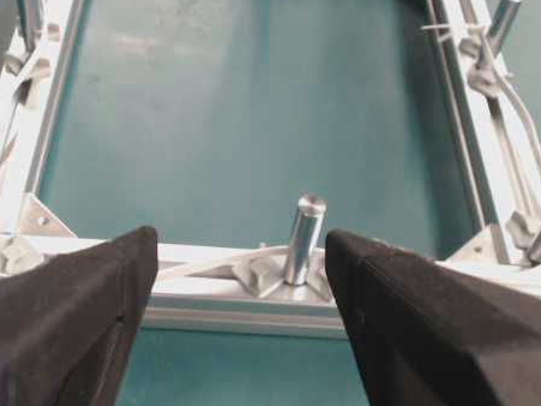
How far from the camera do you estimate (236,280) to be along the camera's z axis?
357 mm

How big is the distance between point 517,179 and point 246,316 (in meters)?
0.17

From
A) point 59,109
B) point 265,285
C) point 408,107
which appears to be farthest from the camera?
point 408,107

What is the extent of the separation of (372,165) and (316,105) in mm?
58

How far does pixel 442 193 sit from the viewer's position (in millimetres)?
443

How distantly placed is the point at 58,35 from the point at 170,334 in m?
0.20

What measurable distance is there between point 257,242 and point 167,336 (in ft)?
0.25

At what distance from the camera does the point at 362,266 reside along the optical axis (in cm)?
13.3

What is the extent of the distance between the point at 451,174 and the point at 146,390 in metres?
0.22

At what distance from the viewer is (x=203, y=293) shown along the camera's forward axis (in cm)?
34.6

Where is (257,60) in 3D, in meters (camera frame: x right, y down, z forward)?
(-0.009, -0.093, 0.503)

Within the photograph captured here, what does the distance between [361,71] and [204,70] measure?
0.340 feet

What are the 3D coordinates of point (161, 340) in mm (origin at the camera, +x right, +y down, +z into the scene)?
(-51, 65, 356)

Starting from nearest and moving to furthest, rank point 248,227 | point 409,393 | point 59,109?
point 409,393 < point 248,227 < point 59,109

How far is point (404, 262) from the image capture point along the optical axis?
0.12 m

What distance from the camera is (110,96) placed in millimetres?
464

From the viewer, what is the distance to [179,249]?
36.5cm

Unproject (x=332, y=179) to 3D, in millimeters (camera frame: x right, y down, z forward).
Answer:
(36, -13, 441)

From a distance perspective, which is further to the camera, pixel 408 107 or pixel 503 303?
pixel 408 107

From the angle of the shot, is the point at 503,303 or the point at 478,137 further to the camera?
the point at 478,137

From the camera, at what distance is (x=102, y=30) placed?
505mm

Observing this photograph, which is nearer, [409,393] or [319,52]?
[409,393]

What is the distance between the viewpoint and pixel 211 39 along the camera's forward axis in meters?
0.51
